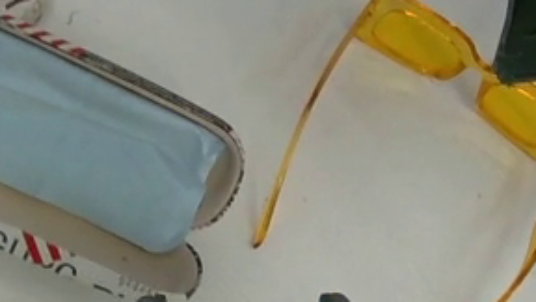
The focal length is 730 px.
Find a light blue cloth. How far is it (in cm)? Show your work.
Location: (6, 109)
Endpoints: (34, 194), (88, 74)
Size in the image = √((88 - 34)² + (194 - 74)²) = 132 px
Real size ≈ 6.1 cm
Depth = focal length × real size / size in the image = 730 × 6.1 / 132 = 33.7 cm
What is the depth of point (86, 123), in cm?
32.0
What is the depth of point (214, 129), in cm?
32.2
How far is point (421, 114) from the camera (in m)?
0.418
